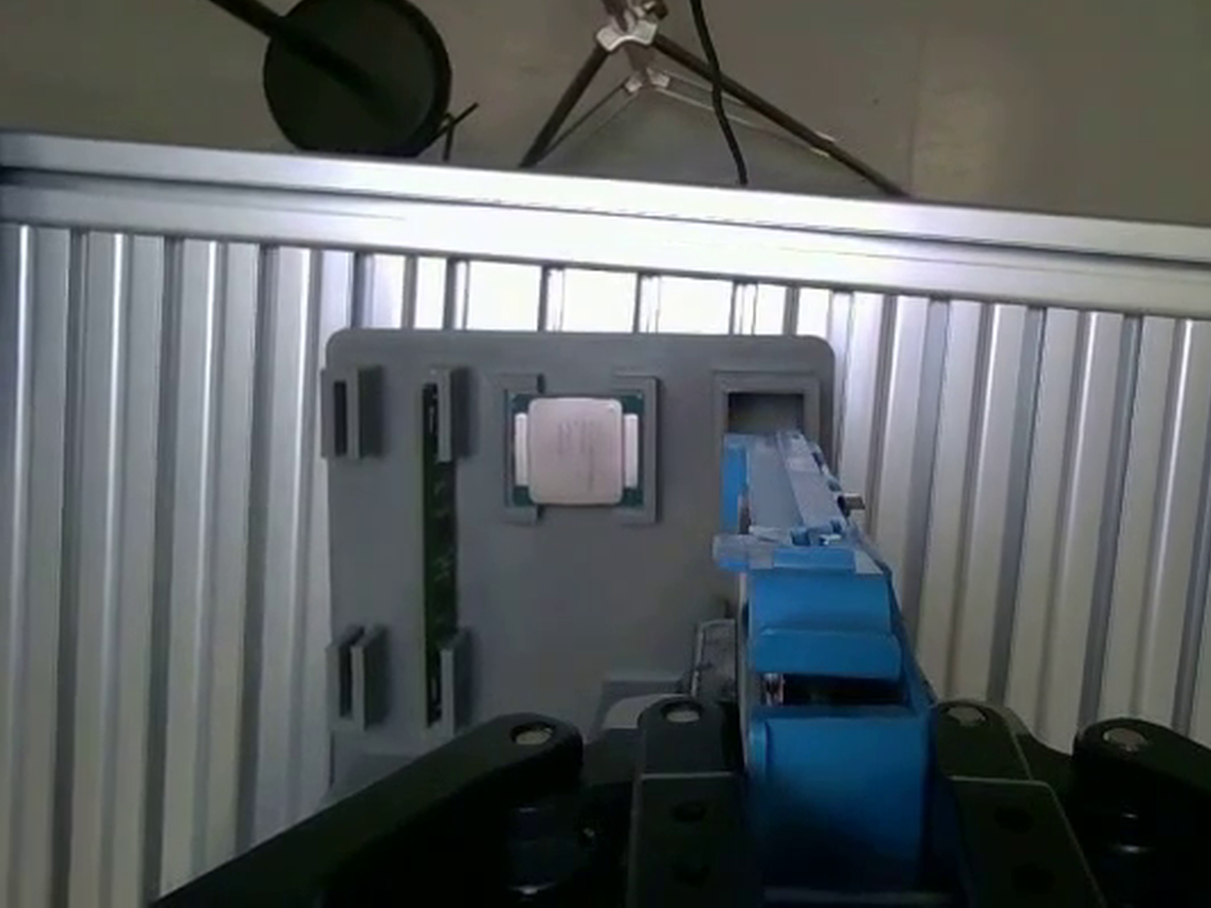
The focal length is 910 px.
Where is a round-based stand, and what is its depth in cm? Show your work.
Position in the image: (383, 117)
Edges: (265, 63), (451, 76)
Size in pixels = sqrt((451 - 265)^2 + (76 - 63)^2) = 186 px
Physical size ≈ 22.9 cm
Depth = focal length * physical size / size in pixels = 910 * 22.9 / 186 = 112.0 cm
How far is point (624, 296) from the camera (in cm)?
37.3
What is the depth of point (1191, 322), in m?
0.38
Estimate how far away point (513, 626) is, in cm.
36.4
